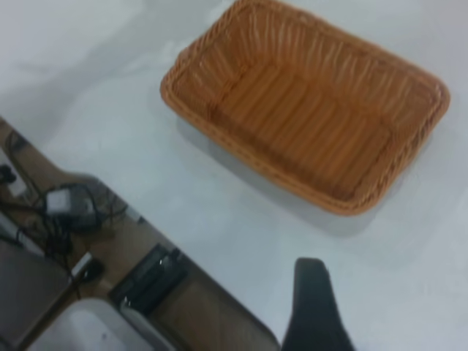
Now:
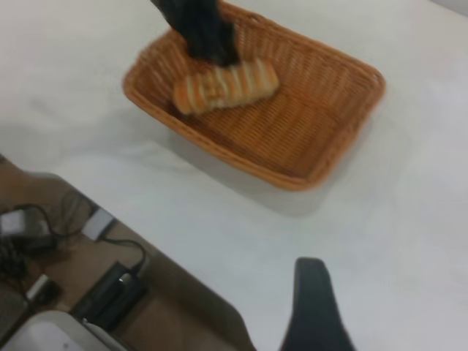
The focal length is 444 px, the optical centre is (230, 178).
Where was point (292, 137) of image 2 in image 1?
[340, 147]
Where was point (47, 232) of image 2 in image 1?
[92, 211]
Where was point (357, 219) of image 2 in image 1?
[408, 242]
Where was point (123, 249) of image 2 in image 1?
hidden
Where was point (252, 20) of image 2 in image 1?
[301, 17]
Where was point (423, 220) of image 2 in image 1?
out of view
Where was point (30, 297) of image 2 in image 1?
[74, 274]
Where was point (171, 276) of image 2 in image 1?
hidden
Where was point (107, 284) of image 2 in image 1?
[148, 265]
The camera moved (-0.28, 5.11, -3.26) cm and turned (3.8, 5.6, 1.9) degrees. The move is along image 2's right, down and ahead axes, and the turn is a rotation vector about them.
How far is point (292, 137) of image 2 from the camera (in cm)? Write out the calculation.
In image 1: (340, 147)
Lens distortion: small
Without the rotation = (340, 147) rotated by (-3.8, -5.6, -1.9) degrees = (294, 174)
Shift in y = 174 - 137 = 37 px
Pixels from centre = 174 - 178 = -4 px
Depth = (focal length × move down - pixels from centre × move ahead) / shift = (444 × 5.11 - (-4) × (-3.26)) / 37 = (2268.84 - 13.04) / 37 = 2255.8 / 37 = 61.0 cm
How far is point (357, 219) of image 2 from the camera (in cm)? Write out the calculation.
In image 1: (408, 242)
Lens distortion: small
Without the rotation = (408, 242) rotated by (-3.8, -5.6, -1.9) degrees = (363, 265)
Shift in y = 265 - 219 = 46 px
Pixels from centre = 265 - 178 = 87 px
Depth = (focal length × move down - pixels from centre × move ahead) / shift = (444 × 5.11 - 87 × (-3.26)) / 46 = (2268.84 - (-283.62)) / 46 = 2552.46 / 46 = 55.5 cm
